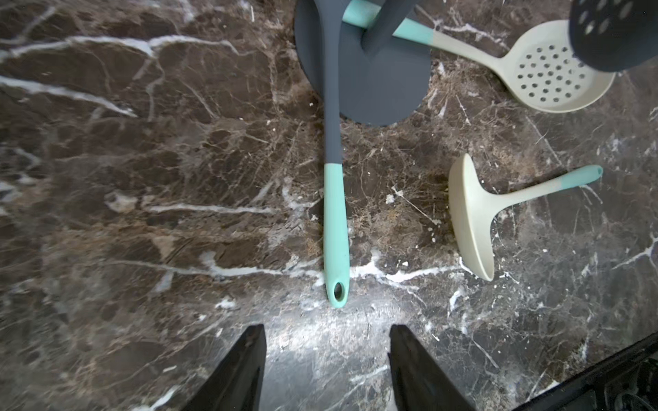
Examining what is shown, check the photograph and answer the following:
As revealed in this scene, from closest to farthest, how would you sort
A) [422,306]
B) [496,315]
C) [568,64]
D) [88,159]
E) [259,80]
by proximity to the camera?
[88,159] → [259,80] → [422,306] → [496,315] → [568,64]

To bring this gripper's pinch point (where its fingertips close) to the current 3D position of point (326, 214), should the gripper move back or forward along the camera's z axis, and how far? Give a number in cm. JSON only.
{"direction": "forward", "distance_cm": 8.7}

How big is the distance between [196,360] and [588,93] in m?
0.449

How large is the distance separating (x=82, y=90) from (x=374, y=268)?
23.8 centimetres

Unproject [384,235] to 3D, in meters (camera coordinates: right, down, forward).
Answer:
(0.052, 0.025, 0.207)

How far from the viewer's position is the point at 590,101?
9.84 inches

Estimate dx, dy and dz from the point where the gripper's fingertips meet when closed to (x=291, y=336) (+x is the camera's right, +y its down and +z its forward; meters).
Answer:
(-0.027, 0.043, 0.080)

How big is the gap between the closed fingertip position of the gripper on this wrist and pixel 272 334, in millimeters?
95

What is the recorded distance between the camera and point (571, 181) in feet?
0.917

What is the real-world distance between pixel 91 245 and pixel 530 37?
455 millimetres

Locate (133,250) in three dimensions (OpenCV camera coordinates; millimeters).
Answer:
(-125, 28, 149)

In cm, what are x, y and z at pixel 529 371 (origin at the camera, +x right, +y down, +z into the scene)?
(22.3, 17.1, 25.1)

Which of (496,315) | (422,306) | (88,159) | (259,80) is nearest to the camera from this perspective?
(88,159)

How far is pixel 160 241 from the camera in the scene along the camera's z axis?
0.504 ft

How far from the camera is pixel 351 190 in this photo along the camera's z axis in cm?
20.0

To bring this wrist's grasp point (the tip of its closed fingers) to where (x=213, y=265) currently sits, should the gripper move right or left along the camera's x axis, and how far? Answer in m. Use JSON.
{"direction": "left", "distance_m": 0.080}

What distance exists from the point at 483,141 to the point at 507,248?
113mm

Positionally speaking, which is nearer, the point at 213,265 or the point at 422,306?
the point at 213,265

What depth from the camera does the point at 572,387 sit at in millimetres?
269

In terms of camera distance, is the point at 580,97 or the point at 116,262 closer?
the point at 116,262

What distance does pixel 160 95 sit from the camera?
160 millimetres

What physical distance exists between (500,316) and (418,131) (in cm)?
20.3

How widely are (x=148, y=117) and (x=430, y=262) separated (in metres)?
0.254

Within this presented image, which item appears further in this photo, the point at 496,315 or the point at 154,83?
the point at 496,315

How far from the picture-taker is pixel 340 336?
0.615 ft

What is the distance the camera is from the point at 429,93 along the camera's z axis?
0.774 feet

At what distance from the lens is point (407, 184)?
8.59 inches
